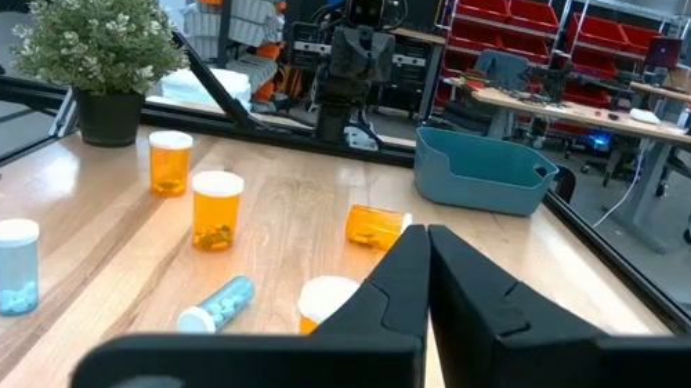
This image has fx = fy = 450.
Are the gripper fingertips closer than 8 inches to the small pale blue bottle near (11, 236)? no
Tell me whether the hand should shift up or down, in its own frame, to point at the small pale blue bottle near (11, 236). down
